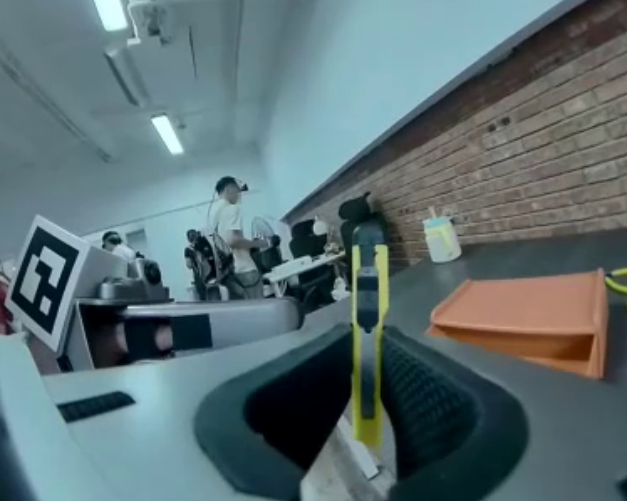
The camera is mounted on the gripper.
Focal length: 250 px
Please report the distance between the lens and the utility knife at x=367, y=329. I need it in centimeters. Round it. 11 centimeters
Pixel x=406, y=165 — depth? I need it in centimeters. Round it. 132 centimeters
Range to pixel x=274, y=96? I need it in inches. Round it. 111 inches
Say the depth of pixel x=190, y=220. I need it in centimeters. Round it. 442 centimeters
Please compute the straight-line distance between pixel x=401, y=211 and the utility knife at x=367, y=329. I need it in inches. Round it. 60 inches
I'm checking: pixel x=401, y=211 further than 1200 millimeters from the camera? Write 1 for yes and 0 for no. 1
